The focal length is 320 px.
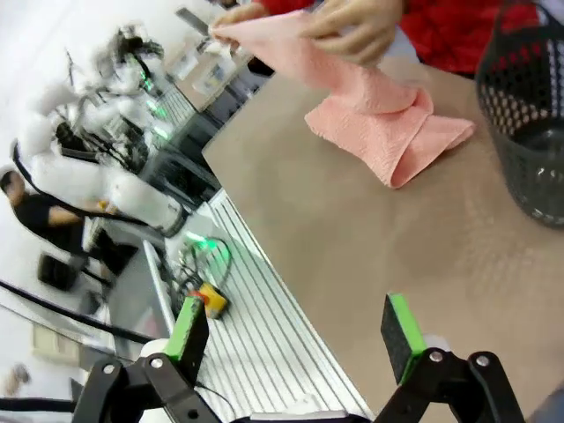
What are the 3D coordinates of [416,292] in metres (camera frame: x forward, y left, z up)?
(0.470, -0.213, -0.121)

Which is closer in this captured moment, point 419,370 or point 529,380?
point 419,370

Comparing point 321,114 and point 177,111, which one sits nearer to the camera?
point 321,114

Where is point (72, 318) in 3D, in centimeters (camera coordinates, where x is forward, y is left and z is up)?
(55.3, 44.9, -21.8)

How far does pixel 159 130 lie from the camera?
225.0 centimetres

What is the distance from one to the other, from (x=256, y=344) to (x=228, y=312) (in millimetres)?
153

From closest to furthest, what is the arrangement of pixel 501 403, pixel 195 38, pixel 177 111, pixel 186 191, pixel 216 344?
pixel 501 403
pixel 216 344
pixel 177 111
pixel 186 191
pixel 195 38

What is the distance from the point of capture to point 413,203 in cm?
54.4

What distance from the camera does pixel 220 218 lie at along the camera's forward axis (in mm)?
1129

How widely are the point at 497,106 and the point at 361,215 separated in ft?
1.058

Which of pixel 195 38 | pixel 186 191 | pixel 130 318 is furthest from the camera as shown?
pixel 195 38

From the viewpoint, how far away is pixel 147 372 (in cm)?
10.3

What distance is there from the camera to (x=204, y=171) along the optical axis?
7.382 feet

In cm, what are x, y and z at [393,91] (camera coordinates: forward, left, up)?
(51.4, -19.6, 22.2)

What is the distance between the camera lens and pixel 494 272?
1.323 feet

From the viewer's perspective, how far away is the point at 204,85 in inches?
78.47

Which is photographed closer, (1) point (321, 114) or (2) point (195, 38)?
(1) point (321, 114)

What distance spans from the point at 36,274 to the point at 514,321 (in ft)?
11.938

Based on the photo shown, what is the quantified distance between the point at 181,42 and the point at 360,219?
379.0 centimetres

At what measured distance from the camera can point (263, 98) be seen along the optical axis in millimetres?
1061

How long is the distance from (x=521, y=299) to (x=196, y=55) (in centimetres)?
314.9

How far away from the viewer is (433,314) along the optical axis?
438mm

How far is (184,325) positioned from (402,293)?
0.429m
